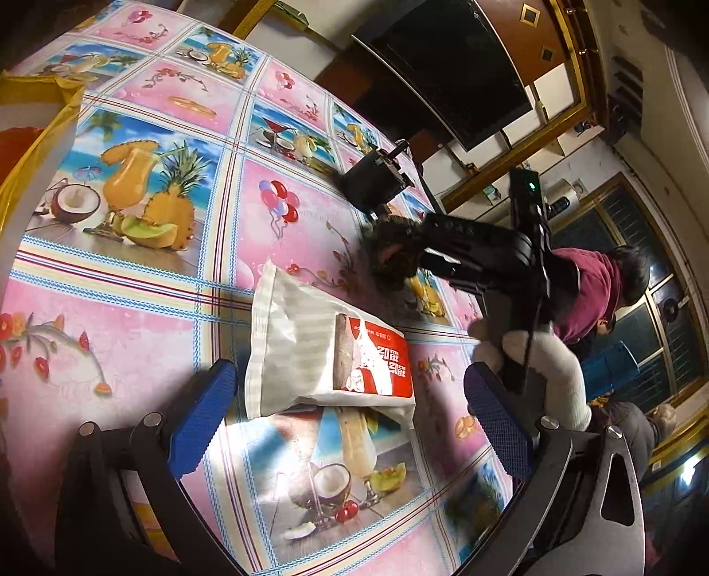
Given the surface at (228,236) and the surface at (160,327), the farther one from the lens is the surface at (228,236).
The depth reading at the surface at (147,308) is 9.9 cm.
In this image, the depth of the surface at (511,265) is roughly 15.9 cm.
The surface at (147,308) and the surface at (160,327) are 1.1 cm apart.
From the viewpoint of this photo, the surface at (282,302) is 12.2 cm away.
